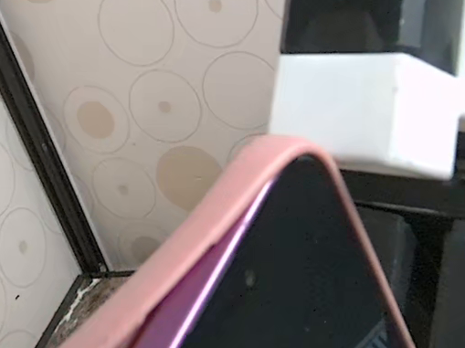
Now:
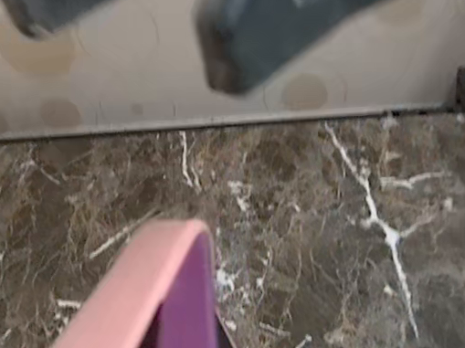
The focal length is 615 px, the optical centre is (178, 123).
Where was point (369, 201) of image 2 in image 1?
out of view
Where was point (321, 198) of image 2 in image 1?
out of view
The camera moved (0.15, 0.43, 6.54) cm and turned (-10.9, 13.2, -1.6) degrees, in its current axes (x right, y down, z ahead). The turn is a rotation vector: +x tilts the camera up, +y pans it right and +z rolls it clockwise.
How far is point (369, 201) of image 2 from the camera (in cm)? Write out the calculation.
Match in image 1: out of view, so can't triangulate
Estimated depth: about 60.5 cm
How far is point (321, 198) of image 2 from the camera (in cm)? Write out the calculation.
Match in image 1: out of view, so can't triangulate
Estimated depth: about 62.1 cm
